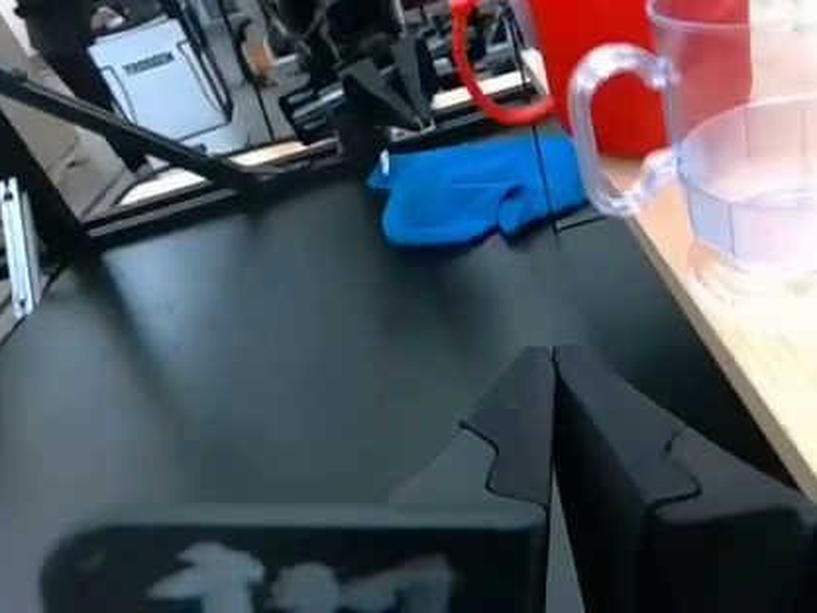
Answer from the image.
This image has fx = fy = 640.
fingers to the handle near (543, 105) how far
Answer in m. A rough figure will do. 0.20
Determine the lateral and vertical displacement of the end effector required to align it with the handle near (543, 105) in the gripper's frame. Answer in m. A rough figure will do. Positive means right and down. 0.01, -0.02
